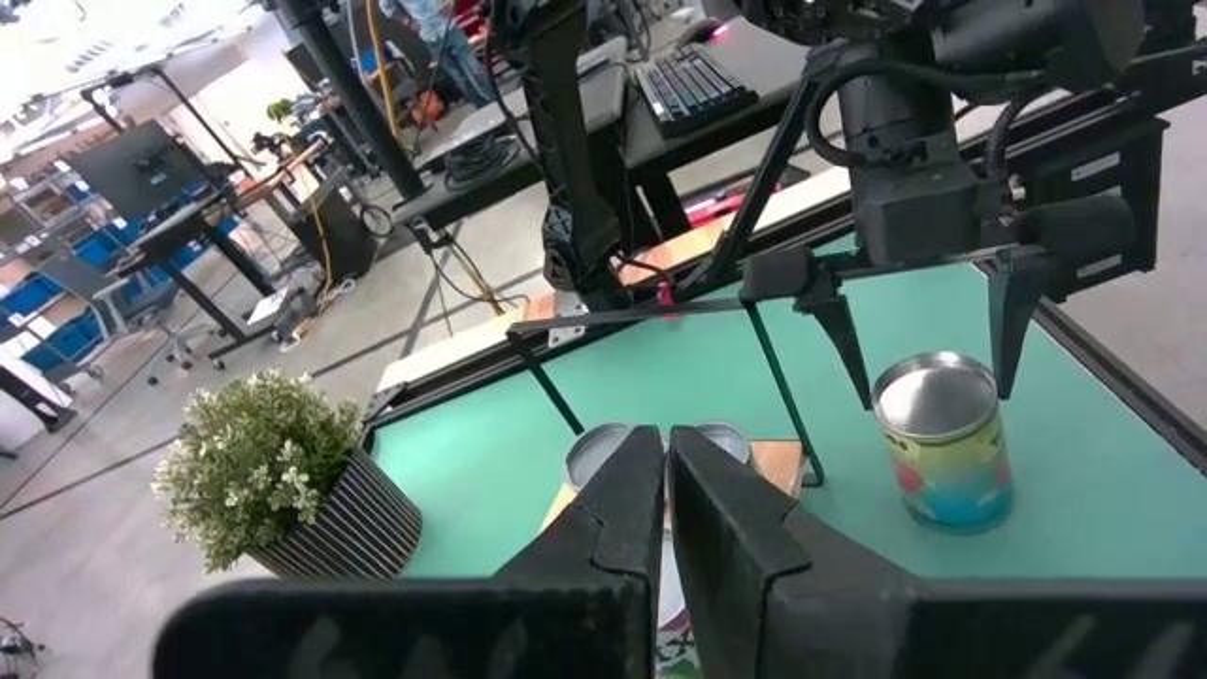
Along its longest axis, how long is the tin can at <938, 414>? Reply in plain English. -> Estimated 114mm.
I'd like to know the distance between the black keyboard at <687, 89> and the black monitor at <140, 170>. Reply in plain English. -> It comes to 3915mm.
